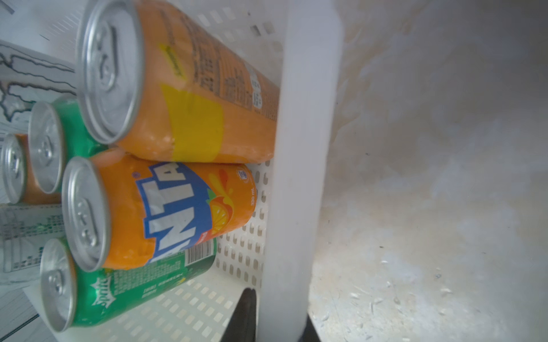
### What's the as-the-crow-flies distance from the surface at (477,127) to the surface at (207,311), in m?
0.234m

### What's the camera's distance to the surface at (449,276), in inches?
4.9in

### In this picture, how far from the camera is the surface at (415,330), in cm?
13.4cm

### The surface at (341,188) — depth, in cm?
15.3cm

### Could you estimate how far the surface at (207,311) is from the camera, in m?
0.170m

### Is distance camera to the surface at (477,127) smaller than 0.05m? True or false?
False

